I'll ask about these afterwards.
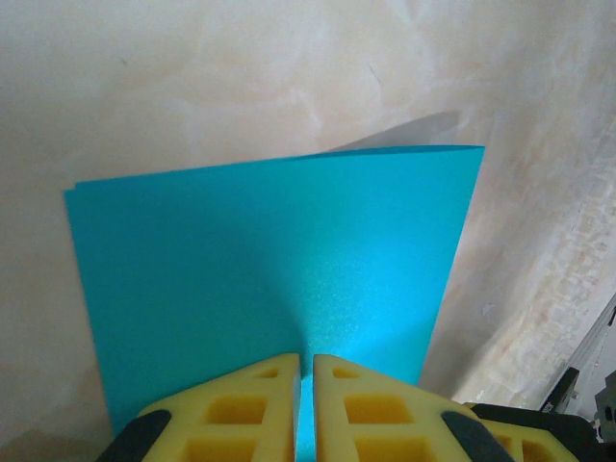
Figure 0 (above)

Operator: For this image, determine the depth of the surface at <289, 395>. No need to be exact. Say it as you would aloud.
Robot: Seven centimetres.
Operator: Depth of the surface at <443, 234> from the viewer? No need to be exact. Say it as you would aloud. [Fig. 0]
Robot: Eleven centimetres.
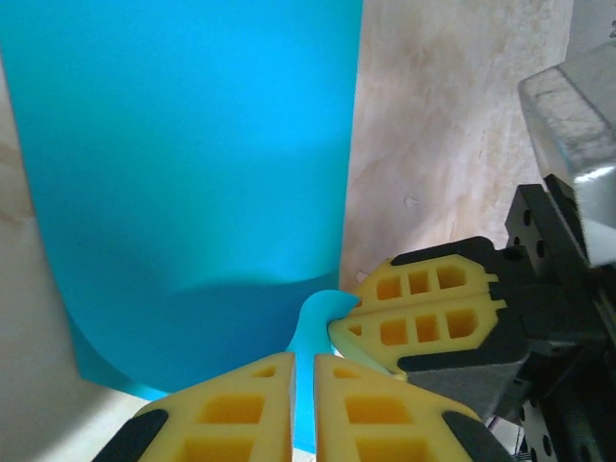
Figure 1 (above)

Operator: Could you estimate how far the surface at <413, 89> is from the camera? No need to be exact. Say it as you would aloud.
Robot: Eighteen centimetres.
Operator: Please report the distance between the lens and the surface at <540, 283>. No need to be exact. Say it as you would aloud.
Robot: Thirteen centimetres.
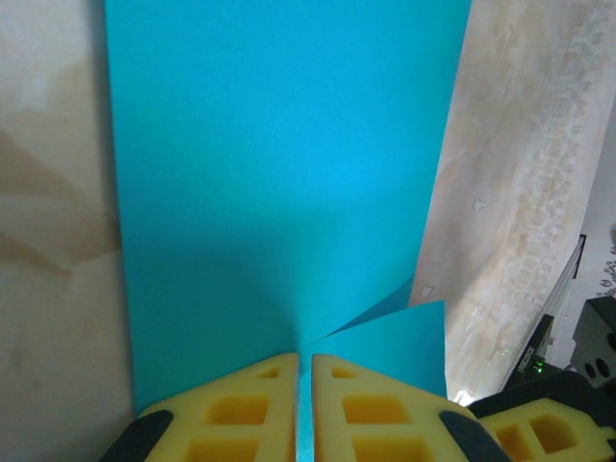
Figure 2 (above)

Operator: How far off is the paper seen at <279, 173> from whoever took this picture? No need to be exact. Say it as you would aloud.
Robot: Eight centimetres.
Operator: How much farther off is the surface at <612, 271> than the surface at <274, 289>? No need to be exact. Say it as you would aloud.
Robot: Fifty centimetres.
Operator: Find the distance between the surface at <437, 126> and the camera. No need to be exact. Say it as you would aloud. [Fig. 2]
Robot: Twelve centimetres.
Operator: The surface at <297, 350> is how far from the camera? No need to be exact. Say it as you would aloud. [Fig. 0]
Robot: Nine centimetres.
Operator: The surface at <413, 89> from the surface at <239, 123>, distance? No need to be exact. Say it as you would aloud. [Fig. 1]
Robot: Eleven centimetres.
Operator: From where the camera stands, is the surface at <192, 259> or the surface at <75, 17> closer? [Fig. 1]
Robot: The surface at <75, 17>.
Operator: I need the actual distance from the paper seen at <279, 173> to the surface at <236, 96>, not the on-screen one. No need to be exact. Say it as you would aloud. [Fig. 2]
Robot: Two centimetres.
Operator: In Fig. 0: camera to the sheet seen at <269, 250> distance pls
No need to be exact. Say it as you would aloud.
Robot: Seven centimetres.
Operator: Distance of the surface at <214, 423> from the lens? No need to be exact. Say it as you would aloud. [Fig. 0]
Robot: Seven centimetres.
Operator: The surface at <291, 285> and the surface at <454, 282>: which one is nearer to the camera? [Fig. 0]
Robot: The surface at <291, 285>.
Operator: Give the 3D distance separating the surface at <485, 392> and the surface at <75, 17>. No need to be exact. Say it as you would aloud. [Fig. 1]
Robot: Fifteen centimetres.
